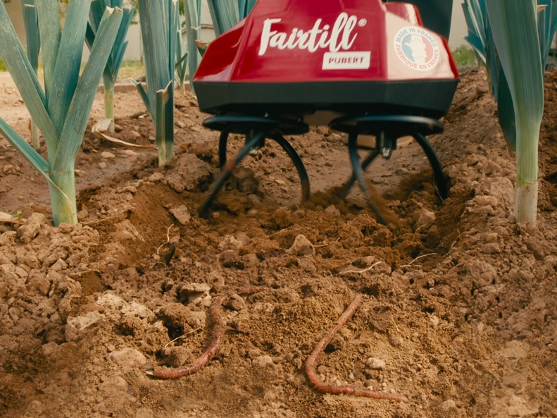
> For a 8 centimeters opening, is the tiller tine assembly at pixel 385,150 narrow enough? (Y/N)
N
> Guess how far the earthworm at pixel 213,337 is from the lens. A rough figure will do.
92 centimeters
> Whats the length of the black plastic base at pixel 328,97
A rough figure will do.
26 centimeters
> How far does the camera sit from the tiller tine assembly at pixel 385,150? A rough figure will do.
115 centimeters
